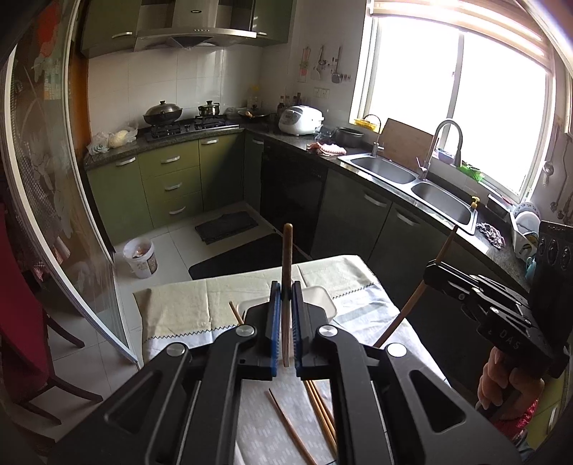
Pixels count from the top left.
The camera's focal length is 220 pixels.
Prompt: Measured from the camera, is pixel (x=229, y=260) farther than pixel (x=374, y=209)? Yes or no?
Response: Yes

Prompt: What's the as-the-crow-flies distance from pixel (x=138, y=194) to pixel (x=229, y=260) (centimetres)? Roughly is fine. Spell it out.
Response: Eighty-six centimetres

Prompt: Do you think pixel (x=192, y=112) or pixel (x=138, y=194) is closer to the camera?
Response: Pixel (x=138, y=194)

Prompt: What's farther from the viewpoint: pixel (x=357, y=332) or pixel (x=158, y=184)?
Response: Pixel (x=158, y=184)

Prompt: distance from camera to pixel (x=112, y=260) (centimetres)? Roughly is fine. Spell it out.
Response: One hundred thirty-two centimetres

Prompt: Judging from the image, how far is pixel (x=357, y=332) from pixel (x=158, y=184) (centimetres)? Roughly is fine. Spell it out.
Response: One hundred fifty-eight centimetres

